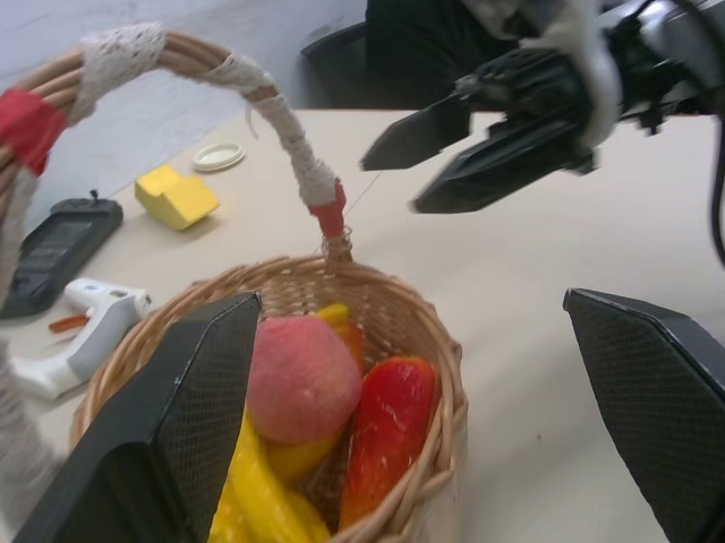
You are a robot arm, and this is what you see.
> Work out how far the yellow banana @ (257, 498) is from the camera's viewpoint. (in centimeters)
21.8 cm.
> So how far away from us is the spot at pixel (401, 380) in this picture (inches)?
8.8 in.
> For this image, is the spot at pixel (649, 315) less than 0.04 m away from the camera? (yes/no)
No.
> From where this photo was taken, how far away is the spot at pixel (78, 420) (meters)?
0.234 m.
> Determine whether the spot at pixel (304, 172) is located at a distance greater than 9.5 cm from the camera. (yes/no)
Yes.
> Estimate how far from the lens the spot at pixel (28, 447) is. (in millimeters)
134 mm.
